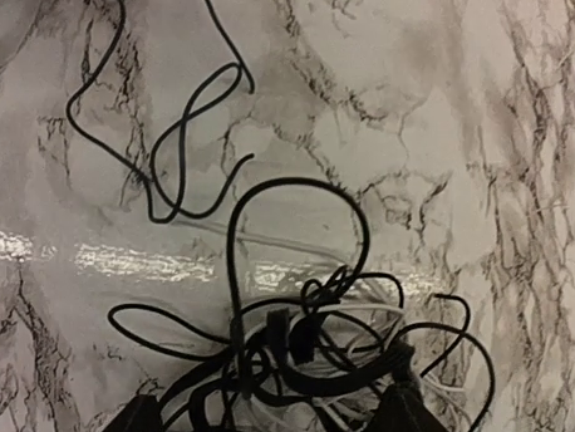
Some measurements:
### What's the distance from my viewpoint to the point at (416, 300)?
18.1 cm

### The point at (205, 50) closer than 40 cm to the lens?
yes

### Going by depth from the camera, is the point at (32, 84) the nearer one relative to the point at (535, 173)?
yes

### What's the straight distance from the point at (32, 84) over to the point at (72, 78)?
2.1 cm

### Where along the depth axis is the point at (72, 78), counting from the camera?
17.2 cm

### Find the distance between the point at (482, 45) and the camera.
19.8 cm

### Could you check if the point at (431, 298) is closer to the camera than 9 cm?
no

